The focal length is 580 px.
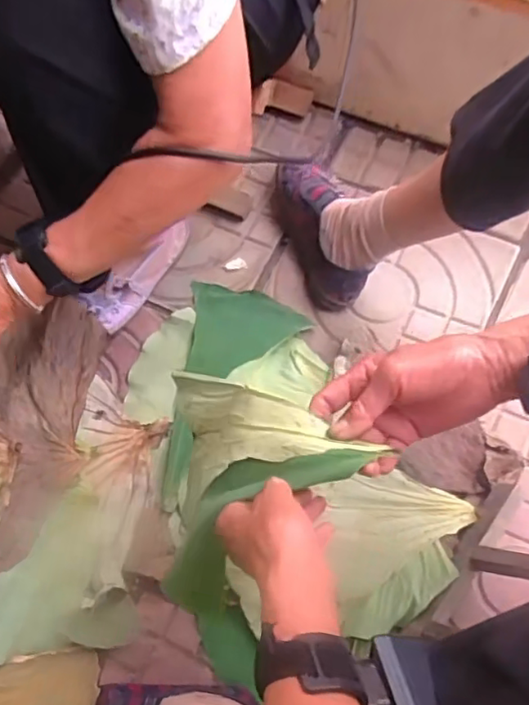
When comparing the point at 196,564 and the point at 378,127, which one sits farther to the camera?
the point at 378,127

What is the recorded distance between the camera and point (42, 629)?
59.7 cm

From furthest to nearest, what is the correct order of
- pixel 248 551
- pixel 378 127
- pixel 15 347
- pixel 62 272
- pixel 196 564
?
pixel 378 127 > pixel 15 347 > pixel 62 272 > pixel 196 564 > pixel 248 551

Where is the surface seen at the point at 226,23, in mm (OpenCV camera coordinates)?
(-37, -220, 516)

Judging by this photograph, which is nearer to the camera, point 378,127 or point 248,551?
point 248,551

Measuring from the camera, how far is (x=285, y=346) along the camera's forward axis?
2.767ft

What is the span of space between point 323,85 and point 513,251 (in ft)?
1.208

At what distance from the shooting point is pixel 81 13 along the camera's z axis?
1.648ft

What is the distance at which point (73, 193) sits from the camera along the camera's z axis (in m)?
0.596

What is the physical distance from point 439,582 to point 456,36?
67.1cm

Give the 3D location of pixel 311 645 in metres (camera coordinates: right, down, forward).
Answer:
(0.026, 0.152, 0.278)

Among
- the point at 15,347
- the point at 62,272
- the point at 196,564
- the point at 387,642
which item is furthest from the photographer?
the point at 15,347

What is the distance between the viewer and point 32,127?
0.540 meters

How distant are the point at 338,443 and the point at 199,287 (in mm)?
490

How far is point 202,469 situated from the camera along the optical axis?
51.9 centimetres

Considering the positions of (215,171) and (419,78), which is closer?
(215,171)

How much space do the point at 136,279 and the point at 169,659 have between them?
51.0 cm

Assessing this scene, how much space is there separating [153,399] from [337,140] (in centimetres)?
49.2

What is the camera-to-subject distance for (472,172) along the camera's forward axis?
0.649 meters

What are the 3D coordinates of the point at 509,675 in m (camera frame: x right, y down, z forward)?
(0.151, 0.200, 0.341)

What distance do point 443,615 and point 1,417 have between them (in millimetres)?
597

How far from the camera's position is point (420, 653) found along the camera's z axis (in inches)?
11.76

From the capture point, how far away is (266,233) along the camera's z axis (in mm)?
953
